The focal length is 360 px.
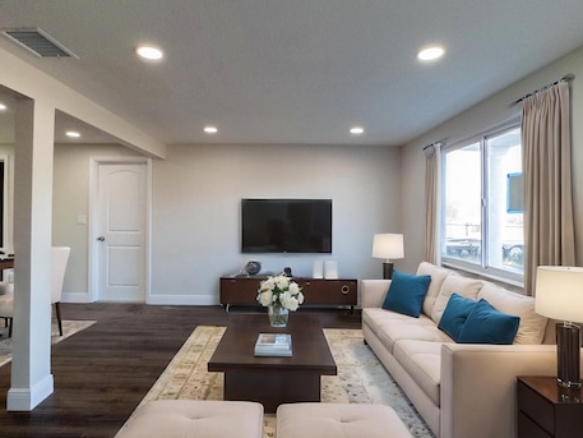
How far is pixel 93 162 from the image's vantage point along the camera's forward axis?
5548 mm

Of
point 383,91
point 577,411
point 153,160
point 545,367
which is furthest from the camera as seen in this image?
point 153,160

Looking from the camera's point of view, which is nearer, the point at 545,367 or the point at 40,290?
the point at 545,367

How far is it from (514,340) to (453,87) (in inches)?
78.5

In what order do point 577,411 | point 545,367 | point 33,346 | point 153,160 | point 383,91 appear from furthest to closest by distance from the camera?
point 153,160
point 383,91
point 33,346
point 545,367
point 577,411

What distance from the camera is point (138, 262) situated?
18.7ft

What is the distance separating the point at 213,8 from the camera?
182cm

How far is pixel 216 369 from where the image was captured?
7.97ft

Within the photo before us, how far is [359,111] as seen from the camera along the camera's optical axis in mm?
3767

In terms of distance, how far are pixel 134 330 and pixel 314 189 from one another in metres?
3.17

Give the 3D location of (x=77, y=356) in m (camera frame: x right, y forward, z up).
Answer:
(-2.09, 3.50, -1.34)

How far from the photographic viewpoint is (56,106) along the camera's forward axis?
9.19 ft

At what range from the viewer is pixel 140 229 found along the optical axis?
18.8 feet

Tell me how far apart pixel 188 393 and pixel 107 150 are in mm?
4215

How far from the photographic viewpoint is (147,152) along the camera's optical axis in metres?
4.95

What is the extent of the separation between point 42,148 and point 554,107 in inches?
144

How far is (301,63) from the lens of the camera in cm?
252

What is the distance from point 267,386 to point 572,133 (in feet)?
8.80

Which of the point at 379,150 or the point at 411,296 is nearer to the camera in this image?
the point at 411,296

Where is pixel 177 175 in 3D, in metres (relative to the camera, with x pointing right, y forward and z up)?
(-1.80, 5.63, 0.69)

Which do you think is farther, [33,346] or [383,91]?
[383,91]

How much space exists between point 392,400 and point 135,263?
14.5ft

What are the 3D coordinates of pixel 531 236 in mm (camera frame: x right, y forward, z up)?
(1728, 2681, -124)
